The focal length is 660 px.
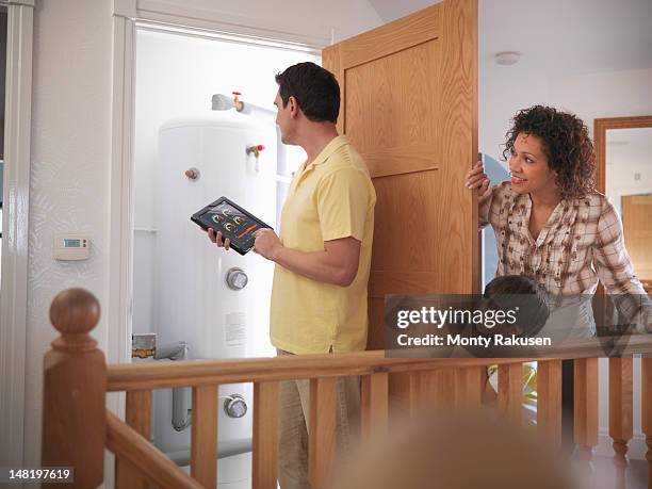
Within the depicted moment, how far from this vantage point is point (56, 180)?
252 centimetres

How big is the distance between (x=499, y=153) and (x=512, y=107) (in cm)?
32

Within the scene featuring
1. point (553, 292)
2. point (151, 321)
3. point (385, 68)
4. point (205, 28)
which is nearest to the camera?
point (553, 292)

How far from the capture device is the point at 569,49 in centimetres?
373

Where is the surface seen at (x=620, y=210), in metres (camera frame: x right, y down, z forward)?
(1.84, -0.21, 4.11)

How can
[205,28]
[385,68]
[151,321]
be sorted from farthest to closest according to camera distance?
[151,321] > [205,28] > [385,68]

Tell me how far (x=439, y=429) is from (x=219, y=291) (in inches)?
111

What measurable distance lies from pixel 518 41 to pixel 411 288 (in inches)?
80.7

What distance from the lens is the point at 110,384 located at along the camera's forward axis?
117cm

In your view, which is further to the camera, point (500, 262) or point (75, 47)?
point (75, 47)

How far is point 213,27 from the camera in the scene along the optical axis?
108 inches

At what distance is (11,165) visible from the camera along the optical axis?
2.45 metres

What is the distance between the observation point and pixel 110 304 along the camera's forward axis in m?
2.56

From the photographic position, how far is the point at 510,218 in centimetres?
198

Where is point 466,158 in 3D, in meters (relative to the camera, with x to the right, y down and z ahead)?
(0.41, -0.25, 1.94)

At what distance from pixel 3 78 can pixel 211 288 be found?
216 cm

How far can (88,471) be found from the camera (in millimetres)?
1061

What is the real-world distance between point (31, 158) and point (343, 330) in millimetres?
1444

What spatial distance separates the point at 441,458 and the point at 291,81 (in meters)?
1.60

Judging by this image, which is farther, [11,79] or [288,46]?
[288,46]

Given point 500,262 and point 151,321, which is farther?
point 151,321

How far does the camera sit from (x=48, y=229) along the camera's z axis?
2.50m

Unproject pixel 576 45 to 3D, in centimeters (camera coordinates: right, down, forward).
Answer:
(139, -111, 365)
